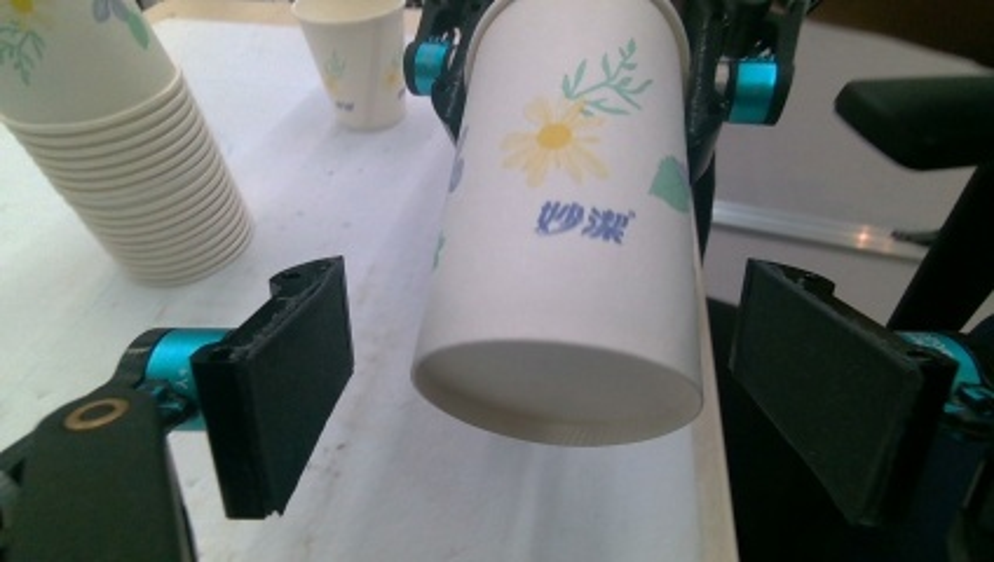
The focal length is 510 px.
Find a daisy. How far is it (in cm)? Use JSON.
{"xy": [549, 146], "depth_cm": 9.1}
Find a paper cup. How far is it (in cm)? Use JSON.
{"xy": [556, 357], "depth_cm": 7.9}
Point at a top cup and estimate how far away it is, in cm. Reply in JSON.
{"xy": [85, 64], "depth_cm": 19.5}
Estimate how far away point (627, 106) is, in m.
0.10
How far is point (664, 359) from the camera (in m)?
0.08
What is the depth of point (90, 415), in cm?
6.2
